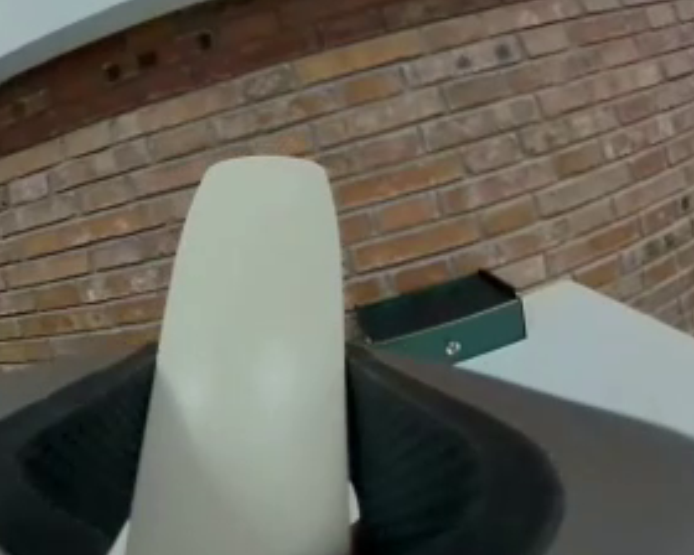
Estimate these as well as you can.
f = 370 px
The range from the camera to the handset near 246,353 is 9 cm.
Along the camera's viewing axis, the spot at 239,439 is 9 cm out.
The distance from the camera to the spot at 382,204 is 67 cm.
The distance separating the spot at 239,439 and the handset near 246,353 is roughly 2 cm.
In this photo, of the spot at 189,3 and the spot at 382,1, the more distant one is the spot at 382,1.
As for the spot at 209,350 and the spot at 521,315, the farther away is the spot at 521,315.
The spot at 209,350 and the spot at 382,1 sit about 71 cm from each other.
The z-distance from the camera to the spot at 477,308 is 60 cm.
